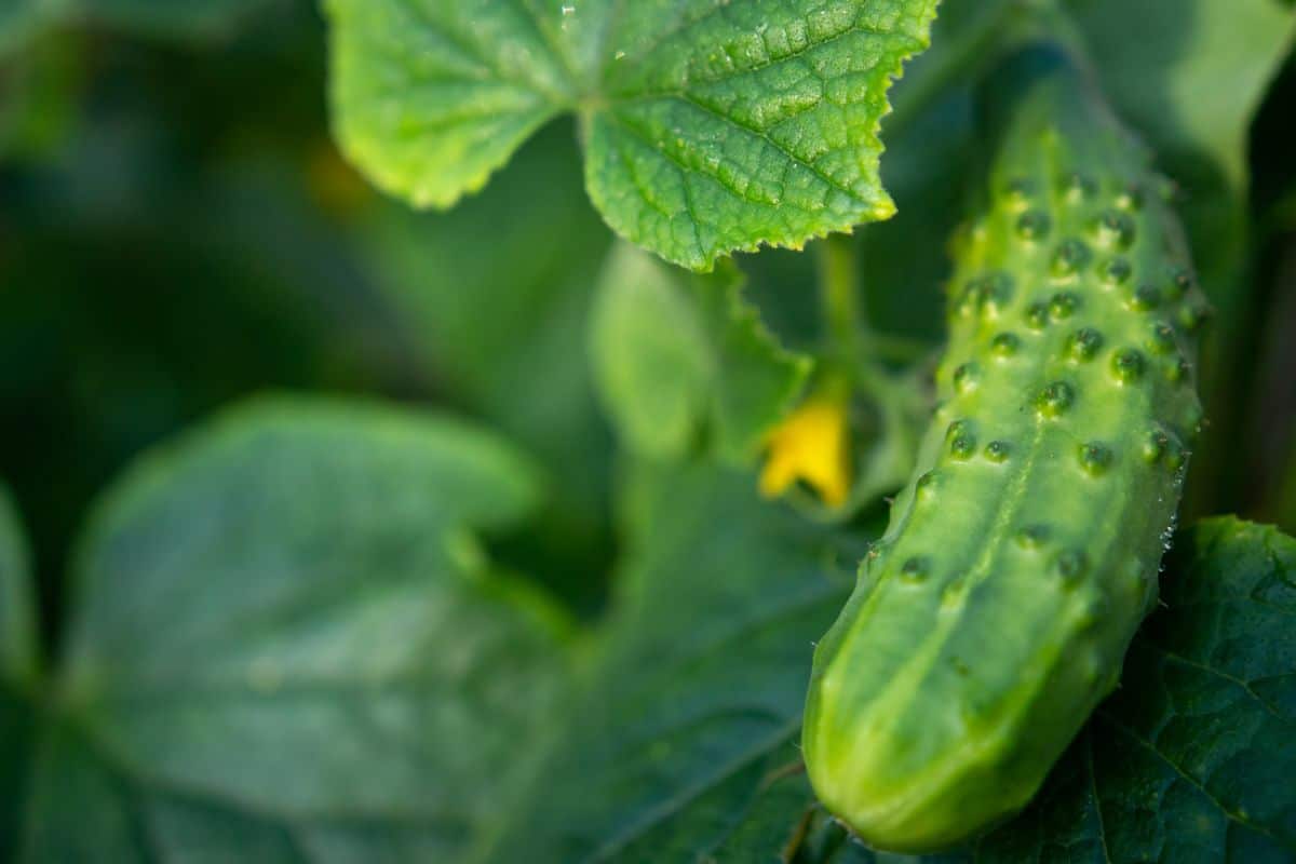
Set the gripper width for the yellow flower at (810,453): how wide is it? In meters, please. 0.018 meters
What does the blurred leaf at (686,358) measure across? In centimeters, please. Around 3.4 centimeters across.
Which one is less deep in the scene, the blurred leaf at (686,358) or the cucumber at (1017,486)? I'd say the cucumber.
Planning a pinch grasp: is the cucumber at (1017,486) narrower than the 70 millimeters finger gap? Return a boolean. True
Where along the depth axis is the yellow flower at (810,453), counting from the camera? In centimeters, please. Approximately 30.5 centimeters.
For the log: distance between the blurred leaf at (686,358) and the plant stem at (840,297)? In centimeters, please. Estimated: 4.5 centimeters.
